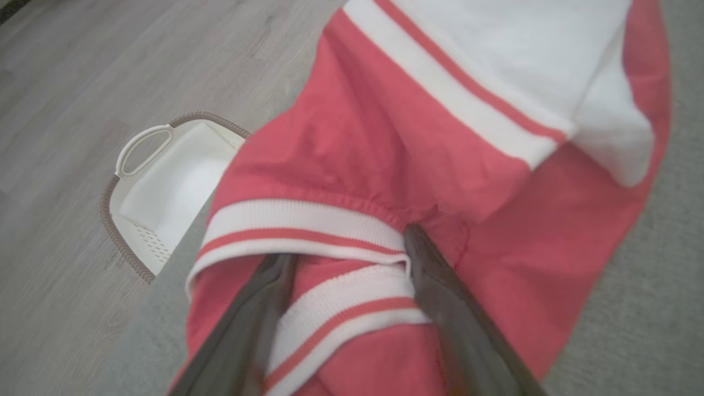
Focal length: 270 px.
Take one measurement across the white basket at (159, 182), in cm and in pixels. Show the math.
Physical span ≈ 24.3 cm
Endpoints: (117, 246), (205, 113)
Span in pixels = sqrt((205 - 117)^2 + (246 - 113)^2) = 159 px
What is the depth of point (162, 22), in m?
0.847
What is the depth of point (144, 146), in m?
0.451
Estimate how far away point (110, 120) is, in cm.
71.4
